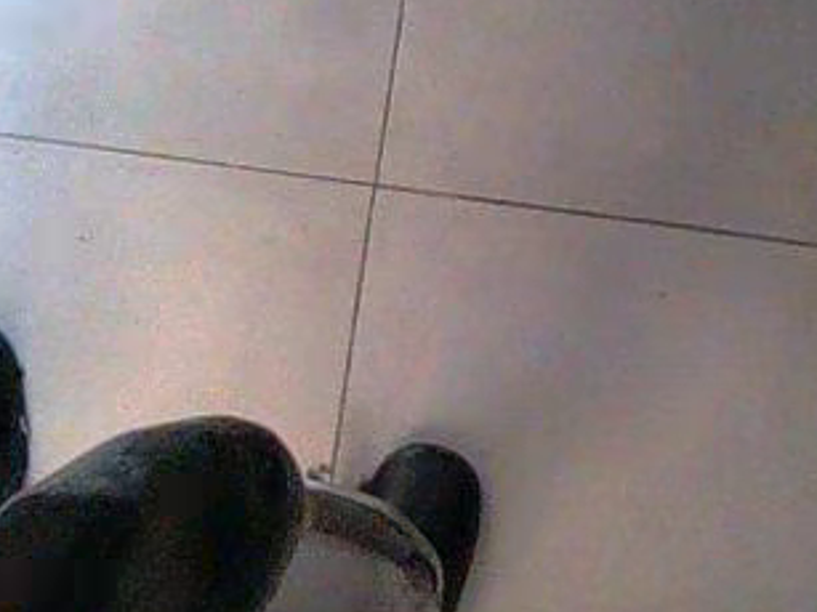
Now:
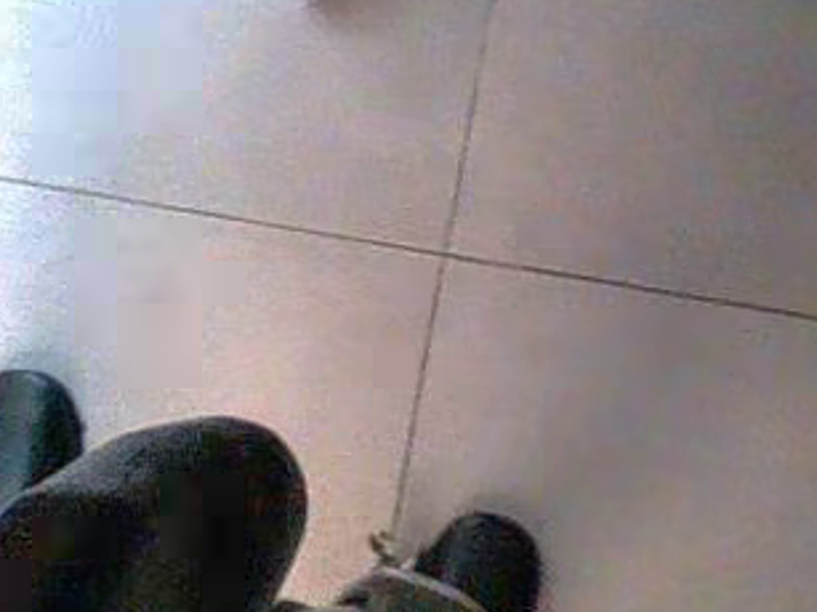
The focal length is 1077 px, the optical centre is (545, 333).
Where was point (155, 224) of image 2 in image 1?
[83, 164]
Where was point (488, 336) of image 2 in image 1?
[422, 265]
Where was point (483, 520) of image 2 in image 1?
[421, 450]
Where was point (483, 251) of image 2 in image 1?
[413, 179]
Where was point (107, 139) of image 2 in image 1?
[31, 79]
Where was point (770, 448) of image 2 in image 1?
[709, 369]
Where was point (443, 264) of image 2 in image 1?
[374, 195]
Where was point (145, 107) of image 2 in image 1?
[67, 45]
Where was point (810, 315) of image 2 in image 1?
[746, 233]
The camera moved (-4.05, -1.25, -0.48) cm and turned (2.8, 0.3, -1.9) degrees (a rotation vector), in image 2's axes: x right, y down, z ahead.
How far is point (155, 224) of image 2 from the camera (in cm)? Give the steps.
Match in image 1: (83, 164)
Lens distortion: small
Without the rotation = (83, 164) rotated by (-2.8, -0.3, 1.9) degrees = (84, 202)
Parallax in x = 84 - 155 = -71 px
Pixels from centre = 84 - 545 = -461 px
Depth = (focal length * move right - pixels from centre * move ahead) / parallax = (1077 * (-4.05) - (-461) * (-0.48)) / (-71) = (-4361.85 - 221.28) / (-71) = -4583.13 / (-71) = 64.6 cm
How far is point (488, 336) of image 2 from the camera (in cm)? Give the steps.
Match in image 1: (422, 265)
Lens distortion: small
Without the rotation = (422, 265) rotated by (-2.8, -0.3, 1.9) degrees = (418, 314)
Parallax in x = 418 - 488 = -70 px
Pixels from centre = 418 - 545 = -127 px
Depth = (focal length * move right - pixels from centre * move ahead) / parallax = (1077 * (-4.05) - (-127) * (-0.48)) / (-70) = (-4361.85 - 60.96) / (-70) = -4422.81 / (-70) = 63.2 cm
